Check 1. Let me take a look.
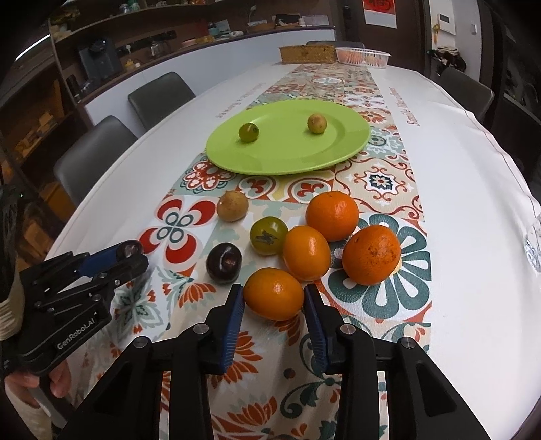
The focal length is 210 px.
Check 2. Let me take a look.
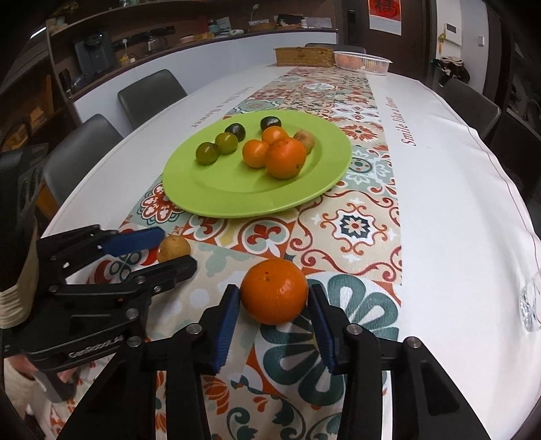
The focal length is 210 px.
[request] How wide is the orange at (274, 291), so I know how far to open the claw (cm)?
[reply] 3.8 cm
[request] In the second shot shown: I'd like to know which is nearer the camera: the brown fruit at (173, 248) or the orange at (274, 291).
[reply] the orange
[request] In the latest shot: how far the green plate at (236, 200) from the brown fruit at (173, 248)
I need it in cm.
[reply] 6.8 cm
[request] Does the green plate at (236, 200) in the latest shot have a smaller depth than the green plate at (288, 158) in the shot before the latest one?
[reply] yes
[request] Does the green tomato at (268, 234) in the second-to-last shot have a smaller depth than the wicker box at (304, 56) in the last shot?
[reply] yes
